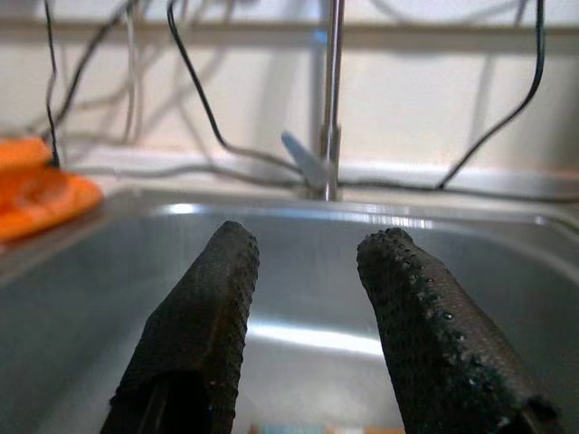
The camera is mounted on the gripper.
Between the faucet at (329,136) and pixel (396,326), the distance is three hundred fifty-seven millimetres.
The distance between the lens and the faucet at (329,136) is four hundred sixteen millimetres.
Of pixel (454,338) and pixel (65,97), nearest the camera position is pixel (454,338).
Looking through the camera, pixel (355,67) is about four hundred thirty-five millimetres away.
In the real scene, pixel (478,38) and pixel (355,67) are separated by one hundred thirty-eight millimetres, point to point.
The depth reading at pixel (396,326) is seventy-seven millimetres.
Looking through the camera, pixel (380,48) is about four hundred twenty-three millimetres away.
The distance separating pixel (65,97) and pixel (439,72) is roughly four hundred ninety-two millimetres.
